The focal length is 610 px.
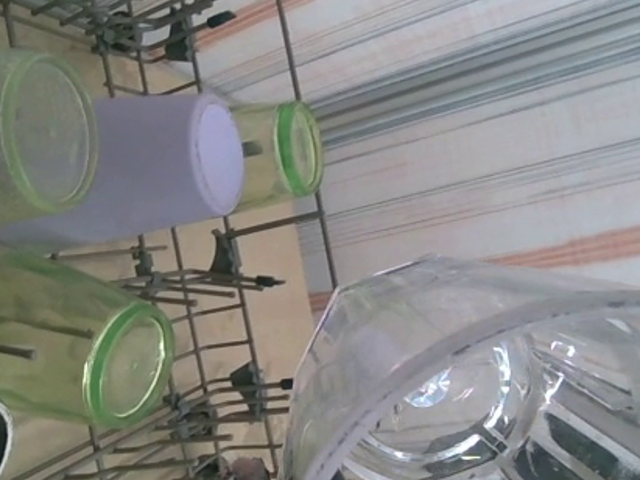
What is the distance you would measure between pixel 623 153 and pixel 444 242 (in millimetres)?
236

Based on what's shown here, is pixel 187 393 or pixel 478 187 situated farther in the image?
pixel 478 187

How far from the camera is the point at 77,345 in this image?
0.899 ft

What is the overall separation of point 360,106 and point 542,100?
23.2 centimetres

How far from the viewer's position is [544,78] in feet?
2.60

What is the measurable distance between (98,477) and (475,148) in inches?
24.44

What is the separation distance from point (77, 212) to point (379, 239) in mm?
599

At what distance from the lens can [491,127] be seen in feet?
2.67

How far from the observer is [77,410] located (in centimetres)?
27.5

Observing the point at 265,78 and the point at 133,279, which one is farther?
the point at 265,78

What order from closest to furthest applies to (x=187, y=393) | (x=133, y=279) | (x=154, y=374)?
(x=154, y=374) < (x=133, y=279) < (x=187, y=393)

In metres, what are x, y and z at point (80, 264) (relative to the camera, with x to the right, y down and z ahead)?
(-0.168, 0.017, 0.414)

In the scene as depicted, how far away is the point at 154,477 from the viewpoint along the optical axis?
45.3 cm

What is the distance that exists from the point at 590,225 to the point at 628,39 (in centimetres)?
22.0

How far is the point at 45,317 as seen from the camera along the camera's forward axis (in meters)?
0.28

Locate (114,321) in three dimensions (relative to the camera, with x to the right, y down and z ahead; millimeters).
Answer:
(-96, 38, 276)

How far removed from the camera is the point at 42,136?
21.3cm

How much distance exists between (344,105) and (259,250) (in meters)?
0.26

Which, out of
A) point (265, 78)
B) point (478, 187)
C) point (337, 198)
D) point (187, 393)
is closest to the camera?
point (187, 393)

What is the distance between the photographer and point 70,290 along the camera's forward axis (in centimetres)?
29.1

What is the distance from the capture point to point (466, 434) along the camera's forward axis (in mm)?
157

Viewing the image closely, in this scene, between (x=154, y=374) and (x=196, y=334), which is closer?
(x=154, y=374)

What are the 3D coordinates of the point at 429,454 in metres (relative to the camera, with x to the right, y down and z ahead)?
(0.028, 0.056, 0.158)
